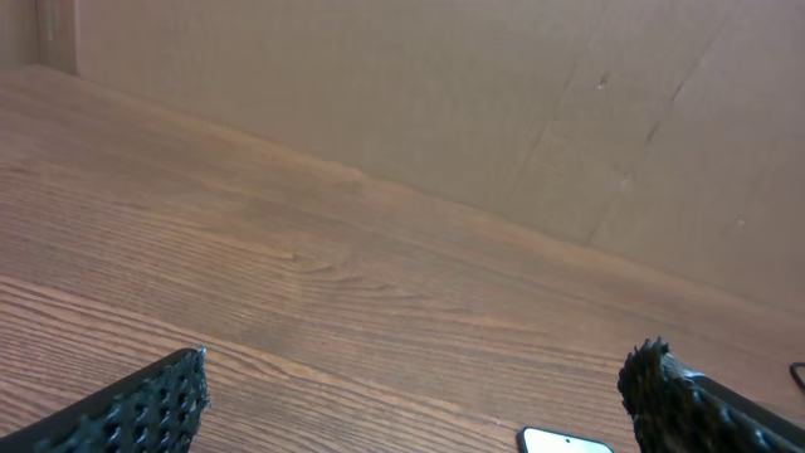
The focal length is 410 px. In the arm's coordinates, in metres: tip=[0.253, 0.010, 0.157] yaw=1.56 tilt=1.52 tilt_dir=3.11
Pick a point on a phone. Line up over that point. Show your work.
Phone: at (532, 434)
Going straight down, the gripper lands: below the picture
Error right in the picture ≈ 0.154 m
Error up in the picture ≈ 0.116 m
Picture right, in the arm's axes = (cos(yaw), sin(yaw)) = (cos(1.56), sin(1.56)) = (0.011, 1.000)
Picture up, in the arm's axes = (-sin(yaw), cos(yaw)) = (-1.000, 0.011)
Move = error right × picture right + error up × picture up = 0.154 × (0.011, 1.000) + 0.116 × (-1.000, 0.011) = (-0.114, 0.155) m
New position = tip + move = (0.253, 0.010) + (-0.114, 0.155) = (0.139, 0.165) m
Distance to move = √((-0.114)² + 0.155²) = 0.192 m
Already lined up (within 0.02 m)? 0.192 ≥ 0.02, so no
